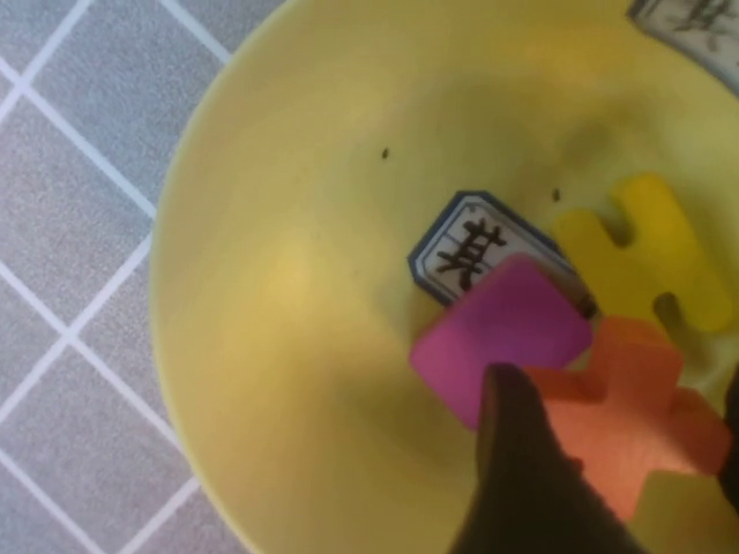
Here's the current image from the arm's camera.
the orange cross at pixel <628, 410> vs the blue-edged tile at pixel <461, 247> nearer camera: the orange cross
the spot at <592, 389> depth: 12.4 centimetres
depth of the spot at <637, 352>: 11.8 centimetres
